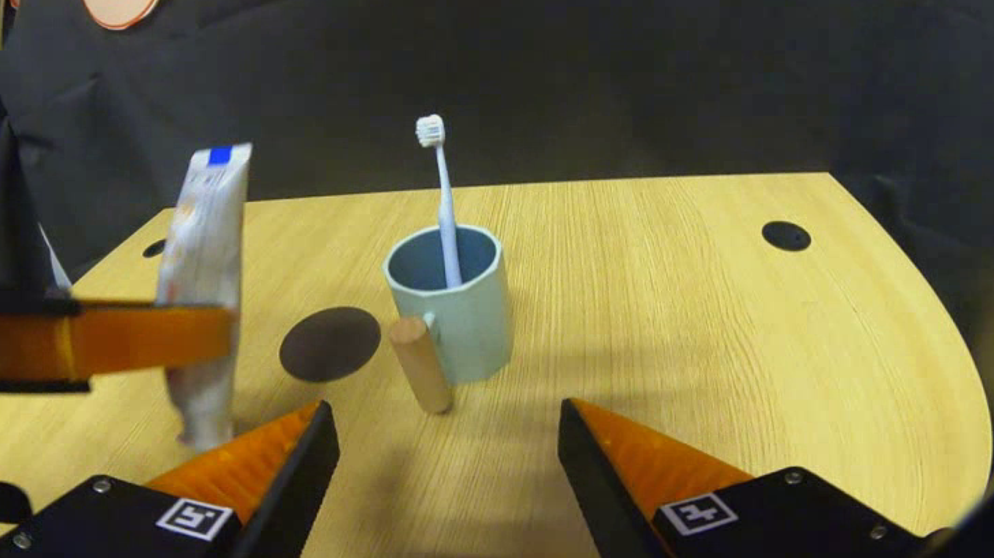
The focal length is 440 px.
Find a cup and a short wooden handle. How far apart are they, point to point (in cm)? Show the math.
Cup: pixel (463, 311), depth ≈ 24.7 cm
Short wooden handle: pixel (408, 334), depth ≈ 21.4 cm
Difference in the image plane ≈ 3.0 cm
Depth difference = 24.7 - 21.4 = 3.3 cm
Straight-line distance = sqrt(difference in the image plane^2 + depth difference^2) = sqrt(3.0^2 + 3.3^2) = 4.5 cm
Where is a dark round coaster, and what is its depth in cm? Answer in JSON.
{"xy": [335, 339], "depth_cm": 35.3}
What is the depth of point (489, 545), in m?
0.170
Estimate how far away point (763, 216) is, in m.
0.352
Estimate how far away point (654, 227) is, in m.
0.388
